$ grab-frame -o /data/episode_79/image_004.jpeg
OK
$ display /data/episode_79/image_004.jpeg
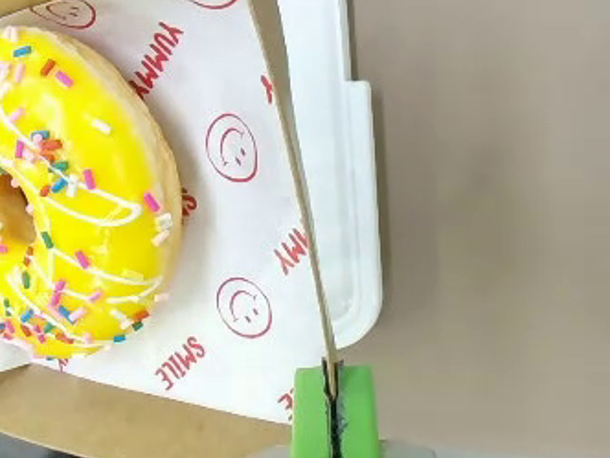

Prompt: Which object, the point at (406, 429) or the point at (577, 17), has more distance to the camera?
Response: point at (406, 429)

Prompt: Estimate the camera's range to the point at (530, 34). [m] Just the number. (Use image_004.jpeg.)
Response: 0.372

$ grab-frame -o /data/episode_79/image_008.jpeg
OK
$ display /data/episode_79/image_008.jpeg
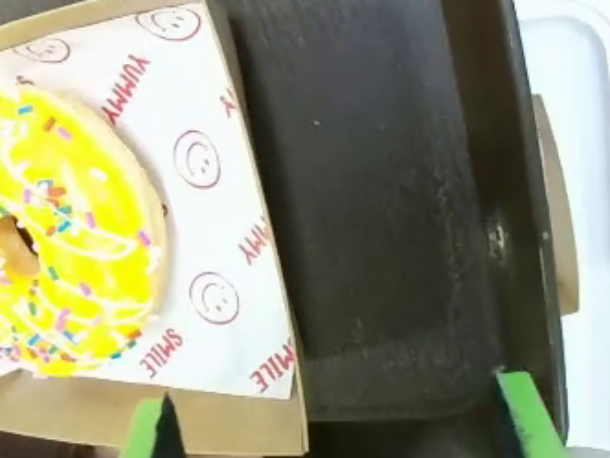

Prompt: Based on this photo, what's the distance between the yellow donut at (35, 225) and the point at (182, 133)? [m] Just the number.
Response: 0.049

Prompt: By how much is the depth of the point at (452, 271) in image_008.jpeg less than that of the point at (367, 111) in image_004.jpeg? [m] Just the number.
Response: 0.215

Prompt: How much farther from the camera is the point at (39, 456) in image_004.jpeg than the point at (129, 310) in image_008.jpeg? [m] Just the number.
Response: 2.023

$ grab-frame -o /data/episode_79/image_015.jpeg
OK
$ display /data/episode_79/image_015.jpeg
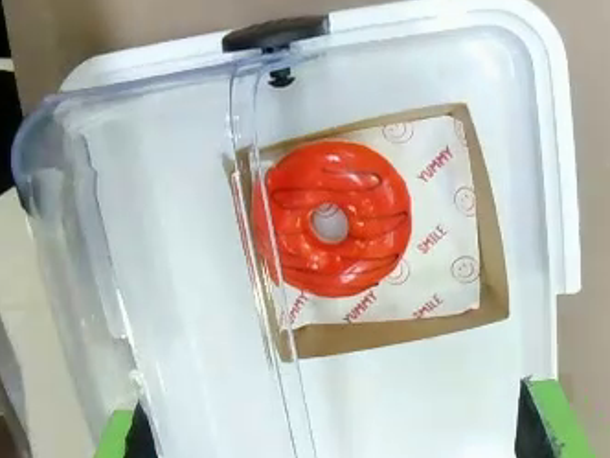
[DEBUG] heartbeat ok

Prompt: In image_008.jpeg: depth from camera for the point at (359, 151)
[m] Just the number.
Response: 0.186

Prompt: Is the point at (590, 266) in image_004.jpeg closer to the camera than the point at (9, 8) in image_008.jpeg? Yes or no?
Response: No

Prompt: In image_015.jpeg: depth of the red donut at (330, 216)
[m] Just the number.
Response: 0.375

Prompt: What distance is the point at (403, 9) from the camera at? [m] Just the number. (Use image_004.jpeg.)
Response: 0.401

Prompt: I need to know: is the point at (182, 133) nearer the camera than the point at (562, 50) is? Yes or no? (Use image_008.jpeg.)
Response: Yes

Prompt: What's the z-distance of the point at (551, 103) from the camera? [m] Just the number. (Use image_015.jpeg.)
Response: 0.347

